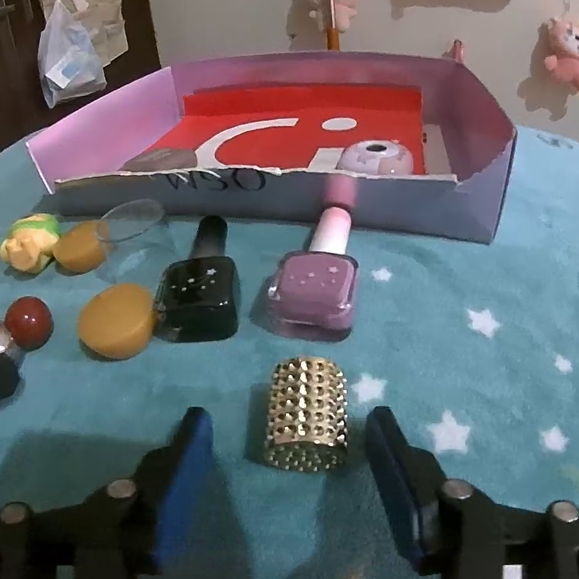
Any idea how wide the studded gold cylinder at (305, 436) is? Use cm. 2.4cm
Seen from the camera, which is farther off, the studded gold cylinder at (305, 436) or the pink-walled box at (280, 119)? The pink-walled box
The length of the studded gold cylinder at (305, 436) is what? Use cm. 3.7cm
